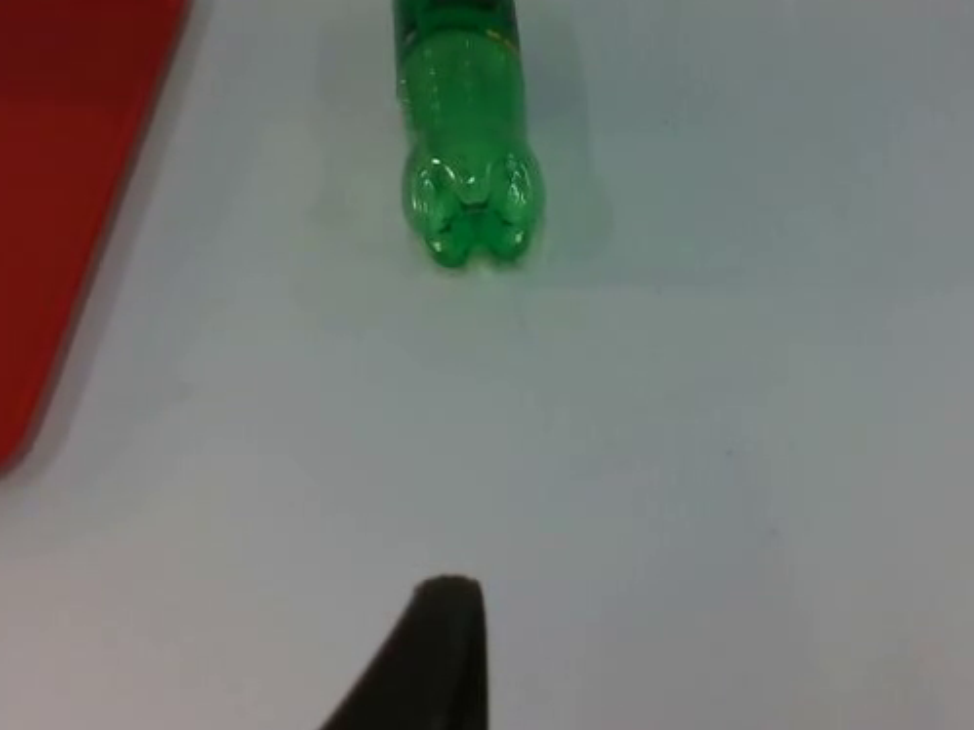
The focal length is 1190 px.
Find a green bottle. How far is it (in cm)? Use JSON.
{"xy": [471, 172], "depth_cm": 49.8}
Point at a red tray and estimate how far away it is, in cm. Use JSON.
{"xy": [45, 16], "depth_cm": 65.3}
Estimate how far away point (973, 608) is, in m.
0.412
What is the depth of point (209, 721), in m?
0.398
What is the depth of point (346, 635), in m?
0.415
